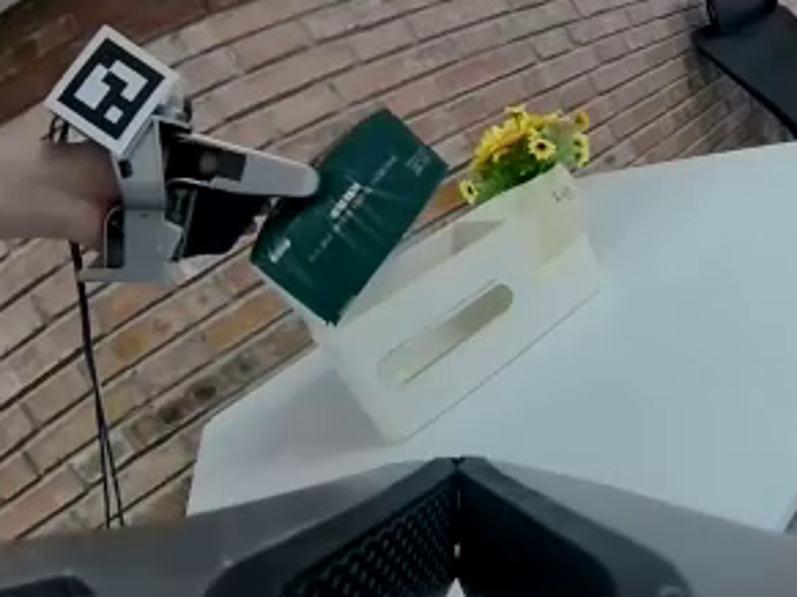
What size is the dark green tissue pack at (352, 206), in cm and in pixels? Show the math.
Physical size ≈ 15.5 cm
Edges: (286, 289), (412, 134)
Apparent size = √((412 - 286)² + (289 - 134)²) = 200 px
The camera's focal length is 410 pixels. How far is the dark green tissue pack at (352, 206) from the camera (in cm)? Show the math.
Distance = focal length × physical size / apparent size = 410 × 15.5 / 200 = 31.8 cm
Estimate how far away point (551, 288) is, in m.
0.35
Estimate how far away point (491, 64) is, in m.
0.75
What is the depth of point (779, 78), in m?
0.94
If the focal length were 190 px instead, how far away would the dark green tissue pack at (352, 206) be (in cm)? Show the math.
Distance = focal length × physical size / apparent size = 190 × 15.5 / 200 = 14.7 cm
